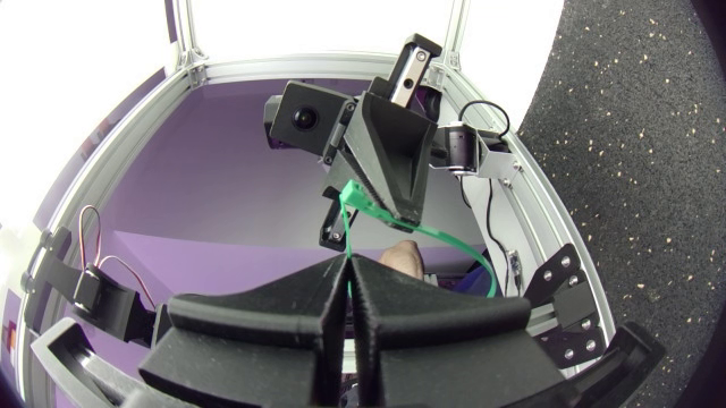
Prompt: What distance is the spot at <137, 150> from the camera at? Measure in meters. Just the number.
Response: 0.42

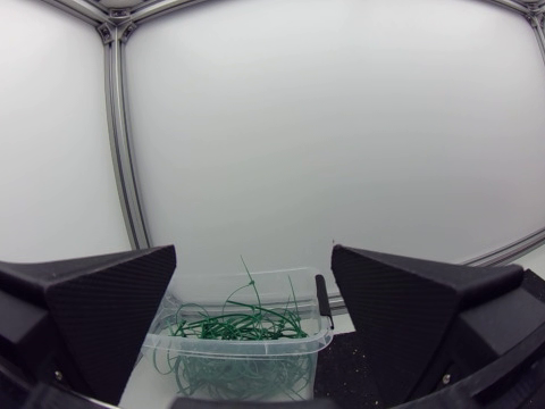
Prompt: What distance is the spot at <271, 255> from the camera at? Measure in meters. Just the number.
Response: 0.56

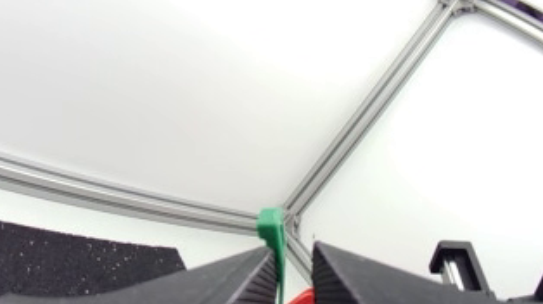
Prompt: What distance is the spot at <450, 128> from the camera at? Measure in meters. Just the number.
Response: 0.79

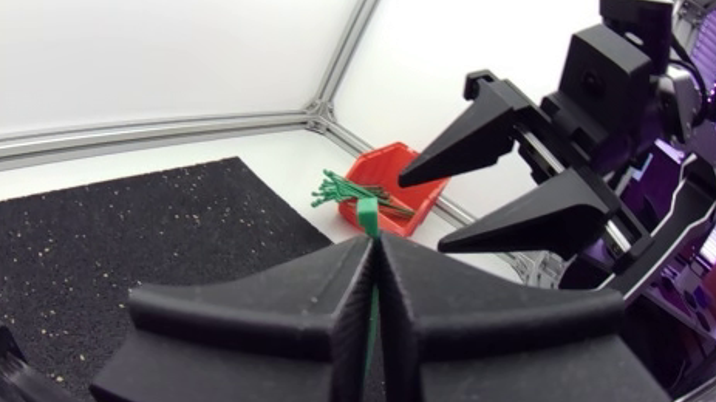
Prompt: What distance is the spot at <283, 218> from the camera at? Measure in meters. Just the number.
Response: 0.56

